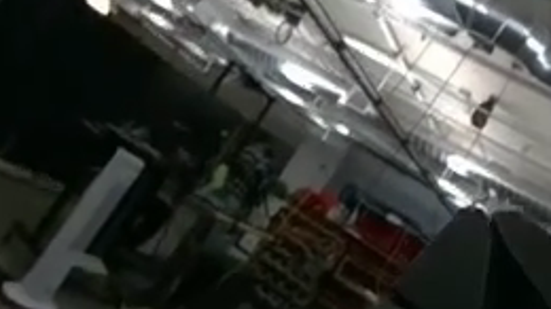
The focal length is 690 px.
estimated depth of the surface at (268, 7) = 4.91 m
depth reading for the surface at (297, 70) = 4.78 m
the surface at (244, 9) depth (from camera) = 4.94 m
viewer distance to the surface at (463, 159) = 4.77 m
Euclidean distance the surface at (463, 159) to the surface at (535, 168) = 0.54 m
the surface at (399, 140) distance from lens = 4.72 m
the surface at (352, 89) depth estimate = 4.81 m
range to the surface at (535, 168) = 4.74 m
